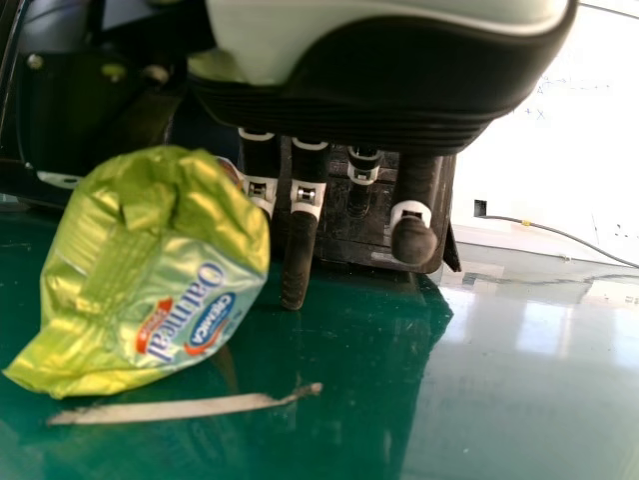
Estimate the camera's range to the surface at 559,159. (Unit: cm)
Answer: The photo places the surface at 559,159 at a depth of 67.3 cm.
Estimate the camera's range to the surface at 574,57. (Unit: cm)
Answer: The photo places the surface at 574,57 at a depth of 63.3 cm.
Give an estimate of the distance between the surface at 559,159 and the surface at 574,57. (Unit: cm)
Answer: The direct distance between the surface at 559,159 and the surface at 574,57 works out to 22.0 cm.
